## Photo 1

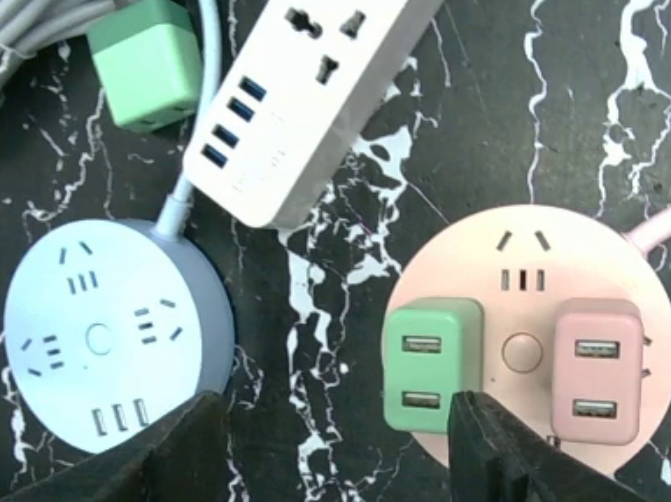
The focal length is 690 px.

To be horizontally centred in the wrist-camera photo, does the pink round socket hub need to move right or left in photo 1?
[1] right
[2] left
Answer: 2
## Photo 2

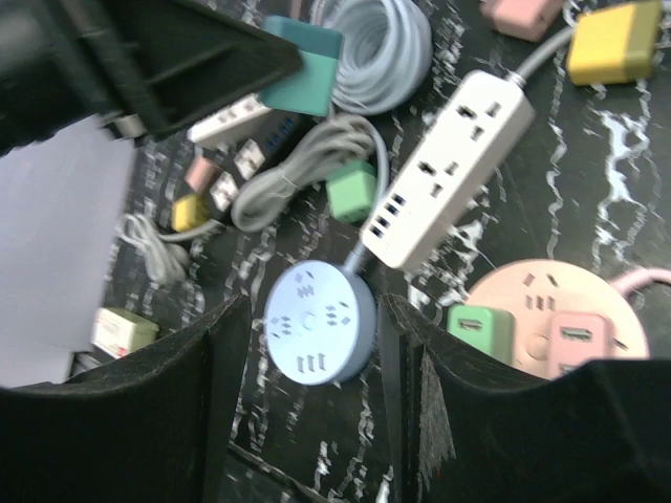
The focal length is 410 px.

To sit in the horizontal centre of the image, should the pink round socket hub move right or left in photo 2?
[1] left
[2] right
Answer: 1
